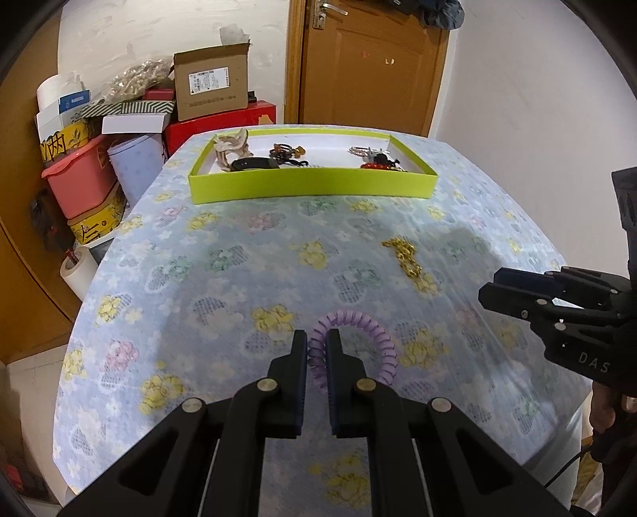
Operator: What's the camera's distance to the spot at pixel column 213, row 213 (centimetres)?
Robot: ~21.8 centimetres
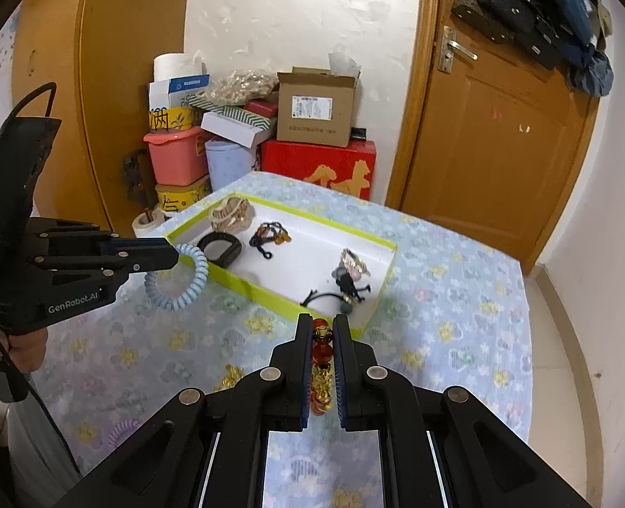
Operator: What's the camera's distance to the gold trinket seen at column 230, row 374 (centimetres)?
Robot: ~21.5 centimetres
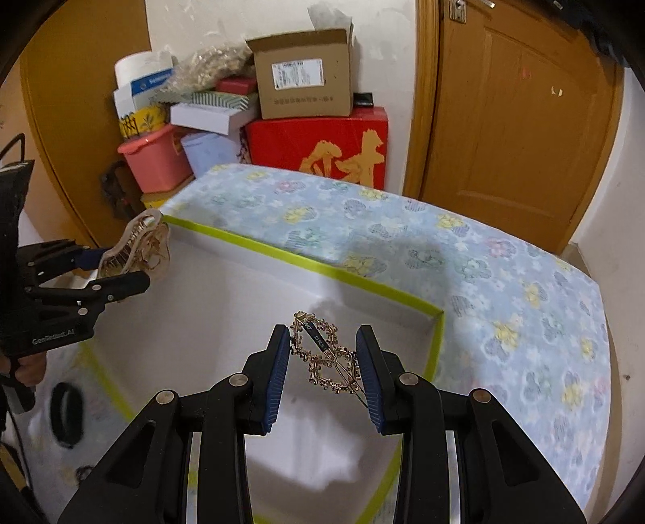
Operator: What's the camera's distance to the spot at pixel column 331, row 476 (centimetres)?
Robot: ~10.2 centimetres
